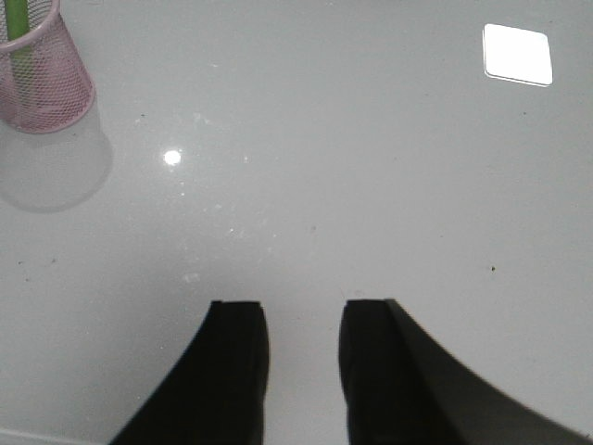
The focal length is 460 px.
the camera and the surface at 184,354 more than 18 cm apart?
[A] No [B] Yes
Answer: [A] No
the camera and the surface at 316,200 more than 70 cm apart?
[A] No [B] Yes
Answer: [A] No
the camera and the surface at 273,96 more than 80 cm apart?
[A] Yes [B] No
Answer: [B] No
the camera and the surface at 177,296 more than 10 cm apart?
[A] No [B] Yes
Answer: [B] Yes
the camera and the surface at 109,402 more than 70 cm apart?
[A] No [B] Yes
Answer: [A] No
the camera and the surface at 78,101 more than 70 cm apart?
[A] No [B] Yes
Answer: [A] No
